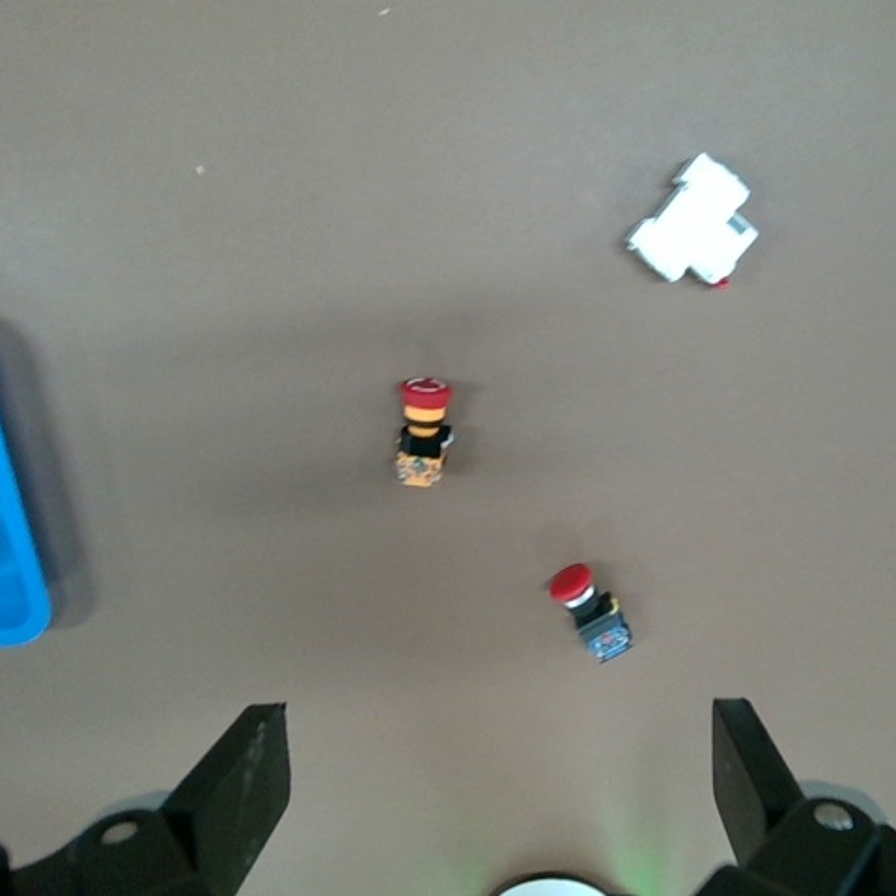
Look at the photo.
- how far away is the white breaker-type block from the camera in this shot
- About 19.3 inches from the camera.
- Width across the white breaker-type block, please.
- It measures about 3.1 inches.
